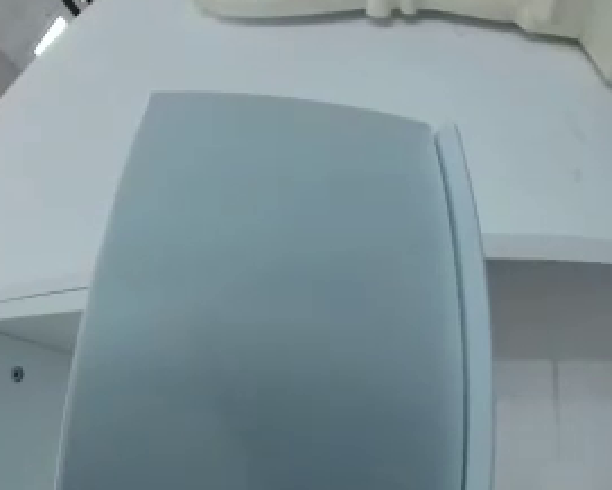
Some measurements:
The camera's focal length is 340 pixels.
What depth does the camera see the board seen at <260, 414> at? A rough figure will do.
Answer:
About 0.06 metres from the camera.
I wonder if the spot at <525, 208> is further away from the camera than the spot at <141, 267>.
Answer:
yes
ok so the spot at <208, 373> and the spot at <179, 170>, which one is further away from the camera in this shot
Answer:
The spot at <179, 170> is the more distant one.
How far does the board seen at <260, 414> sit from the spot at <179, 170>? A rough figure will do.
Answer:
That's roughly 0.06 metres.
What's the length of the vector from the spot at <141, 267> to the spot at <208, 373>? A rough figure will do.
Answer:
Close to 0.03 metres.
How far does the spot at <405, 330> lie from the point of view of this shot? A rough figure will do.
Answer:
Somewhere near 0.07 metres.
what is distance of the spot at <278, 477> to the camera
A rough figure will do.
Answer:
0.05 metres.
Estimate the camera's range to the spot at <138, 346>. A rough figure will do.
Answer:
Roughly 0.06 metres from the viewpoint.
